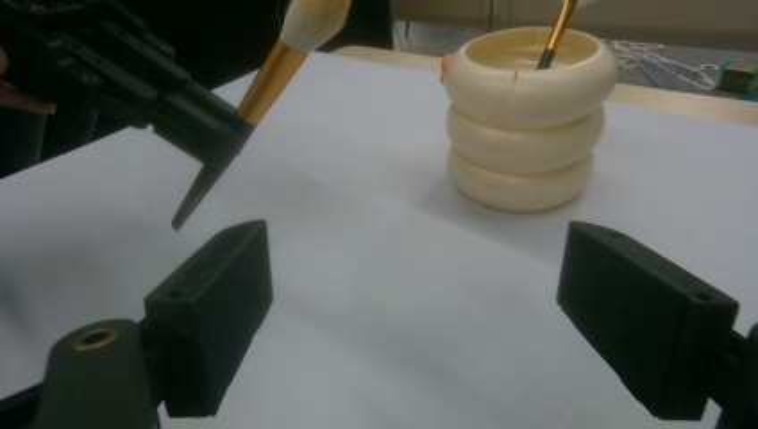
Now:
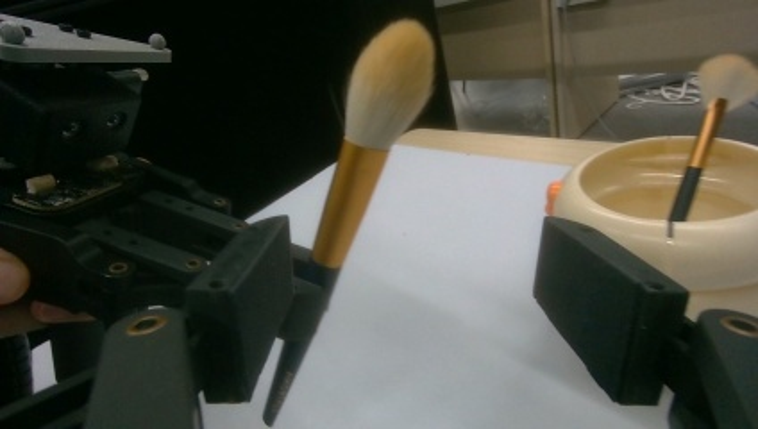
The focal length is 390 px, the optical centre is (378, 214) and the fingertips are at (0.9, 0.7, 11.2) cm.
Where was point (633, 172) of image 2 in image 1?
[511, 58]
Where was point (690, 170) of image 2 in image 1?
[547, 52]
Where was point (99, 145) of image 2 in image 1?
out of view
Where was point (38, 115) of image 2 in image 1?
out of view
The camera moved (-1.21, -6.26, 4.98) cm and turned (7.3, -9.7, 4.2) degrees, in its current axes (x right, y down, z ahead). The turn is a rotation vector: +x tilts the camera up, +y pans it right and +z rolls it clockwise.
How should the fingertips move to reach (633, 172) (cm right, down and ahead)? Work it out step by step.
Same point in image 1: (511, 58)
Lens distortion: small
Without the rotation = (511, 58) rotated by (-7.3, 9.7, -4.2) degrees = (571, 92)
Disparity in y = 92 − 172 = -80 px
Pixels from centre = 92 − 214 = -122 px
Depth = (focal length × move down − pixels from centre × move ahead) ÷ disparity = (390 × (-6.26) − (-122) × 4.98) ÷ (-80) = (-2441.4 − (-607.56)) ÷ (-80) = -1833.84 ÷ (-80) = 22.9 cm
Right of the camera = (x − centre x) × depth ÷ focal length = (633 − 378) × 22.9 ÷ 390 = 15.0 cm
Down from the camera = (y − centre y) × depth ÷ focal length = (172 − 214) × 22.9 ÷ 390 = -2.5 cm
From the fingertips = (right, down, depth) − fingertips = (15.0, -2.5, 22.9) − (0.9, 0.7, 11.2) = (14.1, -3.2, 11.7) cm
Between the fingers? no
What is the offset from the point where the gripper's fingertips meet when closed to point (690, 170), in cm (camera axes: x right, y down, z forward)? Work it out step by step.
Same point in image 1: (547, 52)
Lens distortion: small
Without the rotation = (547, 52) rotated by (-7.3, 9.7, -4.2) degrees = (610, 81)
Disparity in y = 81 − 170 = -89 px
Pixels from centre = 81 − 214 = -133 px
Depth = (focal length × move down − pixels from centre × move ahead) ÷ disparity = (390 × (-6.26) − (-133) × 4.98) ÷ (-89) = (-2441.4 − (-662.34)) ÷ (-89) = -1779.06 ÷ (-89) = 20.0 cm
Right of the camera ≈ 16.2 cm
Down from the camera ≈ -2.3 cm
From the fingertips = (right, down, depth) − fingertips = (16.2, -2.3, 20.0) − (0.9, 0.7, 11.2) = (15.3, -3.0, 8.8) cm
Between the fingers? no
